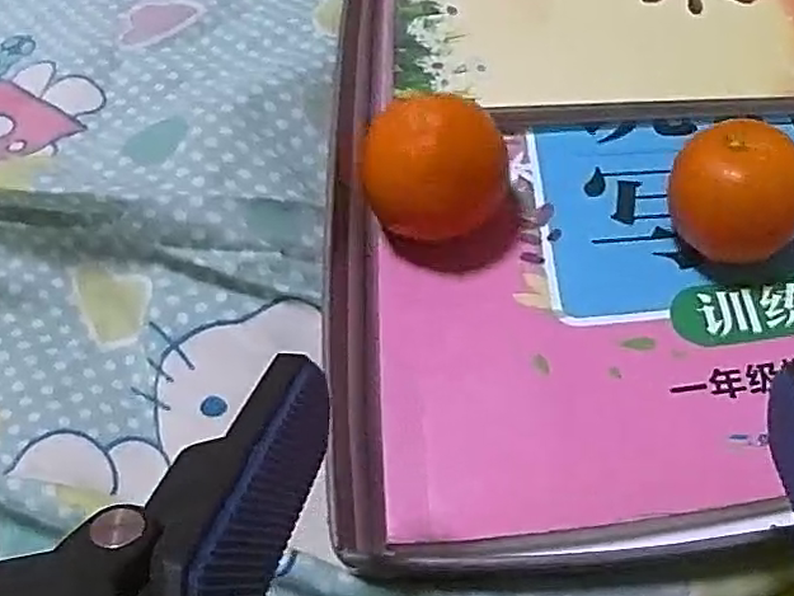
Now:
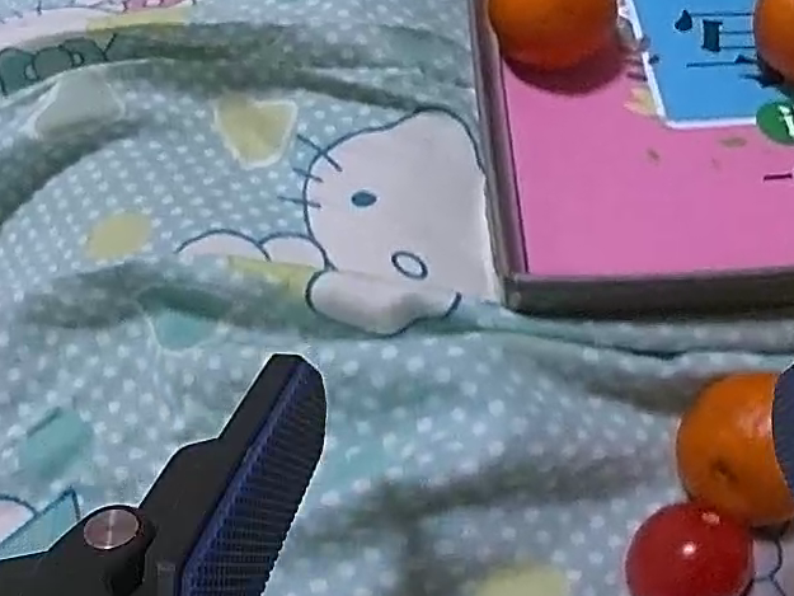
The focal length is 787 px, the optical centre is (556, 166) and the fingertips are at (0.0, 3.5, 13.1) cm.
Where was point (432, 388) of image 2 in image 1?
out of view
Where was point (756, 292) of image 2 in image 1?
[641, 552]
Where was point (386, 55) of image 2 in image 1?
[241, 236]
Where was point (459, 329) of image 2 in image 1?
[291, 595]
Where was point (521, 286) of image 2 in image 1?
[355, 562]
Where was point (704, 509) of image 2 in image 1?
out of view
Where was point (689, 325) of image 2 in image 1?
[557, 593]
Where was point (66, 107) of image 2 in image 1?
out of view
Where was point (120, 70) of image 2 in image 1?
out of view
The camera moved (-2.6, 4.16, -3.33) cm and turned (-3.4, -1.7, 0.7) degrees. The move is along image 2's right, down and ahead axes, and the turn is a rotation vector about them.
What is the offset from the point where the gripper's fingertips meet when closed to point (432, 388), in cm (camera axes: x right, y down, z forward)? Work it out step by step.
Match in image 1: out of view, so can't triangulate
Estimated depth ≈ 16.3 cm
Right of the camera ≈ -2.7 cm
Down from the camera ≈ 4.8 cm
Offset = (right, down, depth) - fingertips = (-2.7, 4.8, 16.3) - (0.0, 3.5, 13.1) = (-2.7, 1.3, 3.2) cm
Would the fingertips close on that exact spot? no
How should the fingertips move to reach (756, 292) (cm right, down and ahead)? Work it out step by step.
Match in image 1: (641, 552)
Lens distortion: too large to triangulate
Estimated depth ≈ 18.2 cm
Right of the camera ≈ 4.8 cm
Down from the camera ≈ 3.0 cm
Offset = (right, down, depth) - fingertips = (4.8, 3.0, 18.2) - (0.0, 3.5, 13.1) = (4.8, -0.5, 5.1) cm
Would the fingertips close on that exact spot? no
